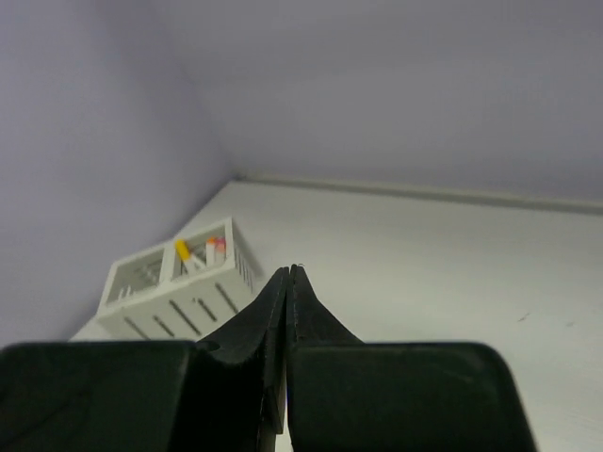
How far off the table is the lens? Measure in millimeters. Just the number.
391
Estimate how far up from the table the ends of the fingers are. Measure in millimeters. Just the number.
290
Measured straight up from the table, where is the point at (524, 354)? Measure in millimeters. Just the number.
0
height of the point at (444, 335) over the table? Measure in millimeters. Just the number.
0
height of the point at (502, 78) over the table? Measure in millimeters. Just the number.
174
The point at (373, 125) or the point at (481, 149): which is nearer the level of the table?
point at (481, 149)
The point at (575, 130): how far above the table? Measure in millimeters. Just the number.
99
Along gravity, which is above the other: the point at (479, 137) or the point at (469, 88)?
point at (469, 88)
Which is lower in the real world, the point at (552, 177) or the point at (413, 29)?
point at (552, 177)
